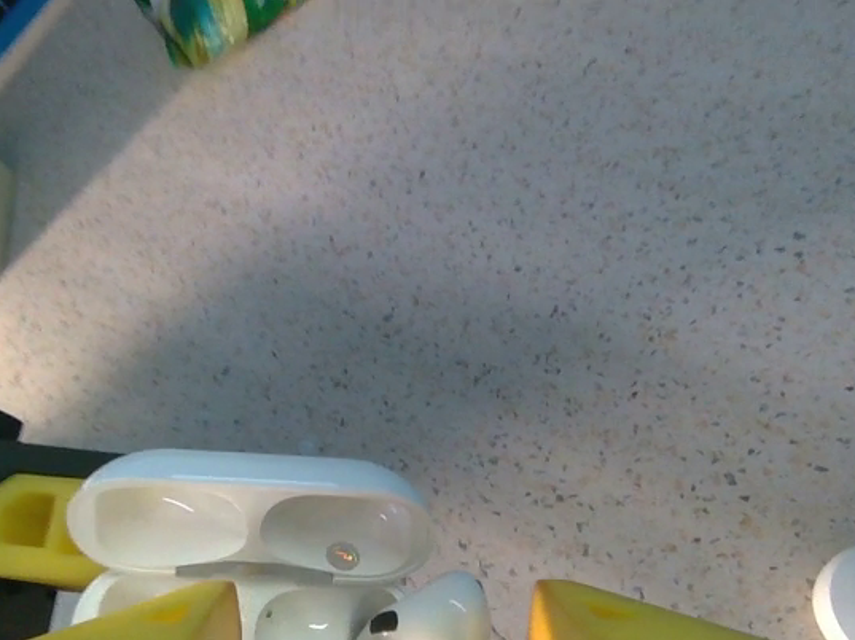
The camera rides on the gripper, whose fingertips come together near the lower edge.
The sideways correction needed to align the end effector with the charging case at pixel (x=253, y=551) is 0.022 meters to the left.
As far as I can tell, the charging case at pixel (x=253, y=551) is 0.106 meters from the camera.
